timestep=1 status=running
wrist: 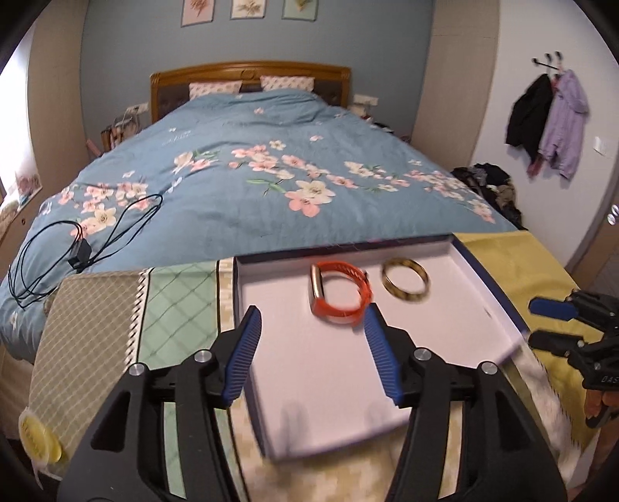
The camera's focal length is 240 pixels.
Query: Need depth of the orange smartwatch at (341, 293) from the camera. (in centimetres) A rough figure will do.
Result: 24 centimetres
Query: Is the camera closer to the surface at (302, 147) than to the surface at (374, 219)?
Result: No
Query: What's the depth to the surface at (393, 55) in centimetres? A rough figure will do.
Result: 167 centimetres
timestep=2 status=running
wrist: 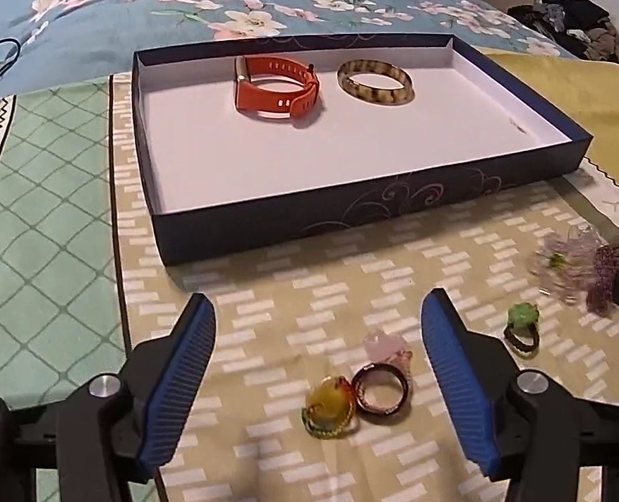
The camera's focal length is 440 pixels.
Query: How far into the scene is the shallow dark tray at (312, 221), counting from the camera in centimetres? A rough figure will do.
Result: 21 centimetres
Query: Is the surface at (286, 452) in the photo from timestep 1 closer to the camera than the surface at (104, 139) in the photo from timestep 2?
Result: Yes
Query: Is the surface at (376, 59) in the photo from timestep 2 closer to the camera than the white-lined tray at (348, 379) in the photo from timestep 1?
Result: No
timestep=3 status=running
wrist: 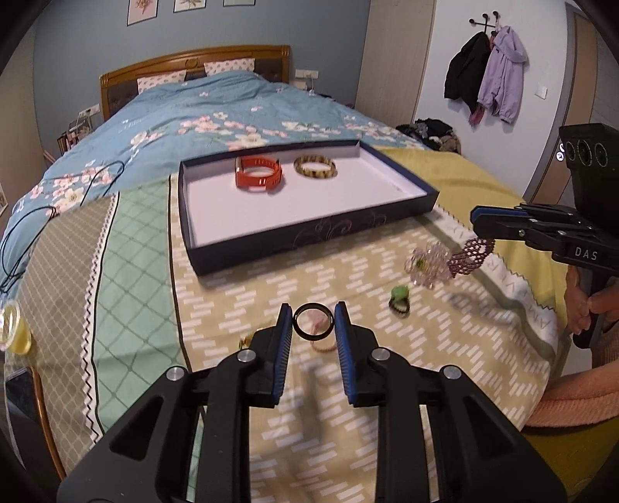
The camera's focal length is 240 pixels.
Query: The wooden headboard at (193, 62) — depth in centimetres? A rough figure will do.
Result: 137 centimetres
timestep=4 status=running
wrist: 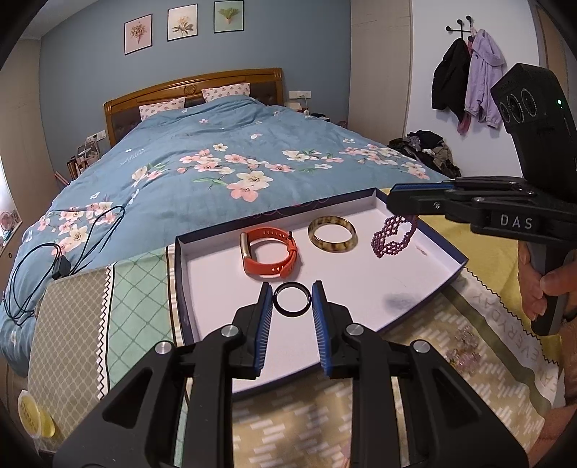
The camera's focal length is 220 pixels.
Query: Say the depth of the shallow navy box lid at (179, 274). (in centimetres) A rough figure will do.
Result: 20 centimetres
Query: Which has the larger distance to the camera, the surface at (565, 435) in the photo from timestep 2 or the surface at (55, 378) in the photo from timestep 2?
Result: The surface at (55, 378) in the photo from timestep 2
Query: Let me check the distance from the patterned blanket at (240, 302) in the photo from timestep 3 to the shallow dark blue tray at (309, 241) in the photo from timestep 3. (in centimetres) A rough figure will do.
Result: 8 centimetres
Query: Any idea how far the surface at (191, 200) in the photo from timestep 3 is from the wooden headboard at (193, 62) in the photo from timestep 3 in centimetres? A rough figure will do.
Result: 209 centimetres
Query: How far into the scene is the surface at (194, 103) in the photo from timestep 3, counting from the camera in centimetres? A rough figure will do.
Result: 97 centimetres
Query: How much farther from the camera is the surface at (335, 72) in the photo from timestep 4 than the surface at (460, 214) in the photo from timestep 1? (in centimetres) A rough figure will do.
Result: 142 centimetres
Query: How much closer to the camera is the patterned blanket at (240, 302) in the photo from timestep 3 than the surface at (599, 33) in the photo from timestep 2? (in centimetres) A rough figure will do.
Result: 111 centimetres
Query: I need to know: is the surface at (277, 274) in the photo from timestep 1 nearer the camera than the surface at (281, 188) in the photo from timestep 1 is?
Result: Yes
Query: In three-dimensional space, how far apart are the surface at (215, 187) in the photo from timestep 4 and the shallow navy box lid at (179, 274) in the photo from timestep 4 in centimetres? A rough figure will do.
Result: 33 centimetres
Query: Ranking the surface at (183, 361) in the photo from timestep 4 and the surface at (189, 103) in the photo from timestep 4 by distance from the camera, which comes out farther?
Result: The surface at (189, 103) in the photo from timestep 4
